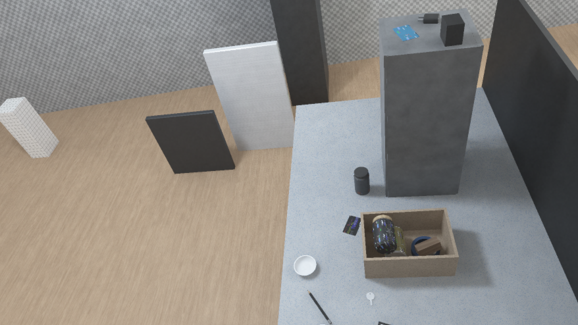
Q1. If I'm looking through this camera, how far away is the card seen at <405, 33>? Roughly is fine.
A1. 4 ft

Q2. Looking at this photo, what's the depth of the spot at <557, 161>? Roughly is fine.
A2. 4 ft

Q3. does the jar seen at <361, 181> exceed 9 ft in distance from the camera
Return a boolean.
A3. false

Q4. nearer the camera? the spot at <419, 241> or the spot at <471, 31>
A4. the spot at <471, 31>

Q5. Guess how far the pencil seen at <320, 308> is from the lens. Roughly is fine.
A5. 5 ft

Q6. In the actual world, the card seen at <405, 33> is how far from the pencil seen at <320, 308>? Roughly is fine.
A6. 3 ft

Q7. The bowl seen at <305, 265> is how far from the camera? Roughly is fine.
A7. 5 ft

Q8. Any idea how far the spot at <419, 241> is from the jar seen at <361, 181>? Roughly is fine.
A8. 1 ft

